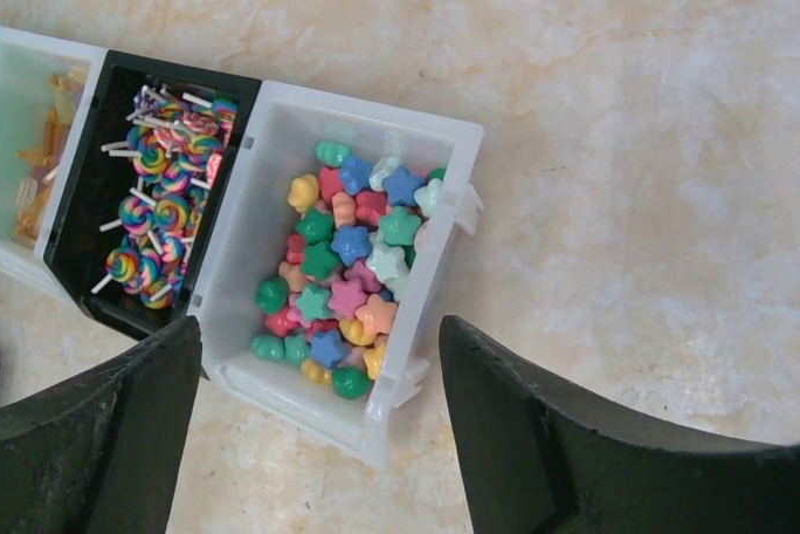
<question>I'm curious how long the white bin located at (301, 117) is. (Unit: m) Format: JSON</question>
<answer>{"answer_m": 0.180}</answer>
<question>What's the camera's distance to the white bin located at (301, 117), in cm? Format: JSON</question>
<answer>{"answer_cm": 28.1}</answer>
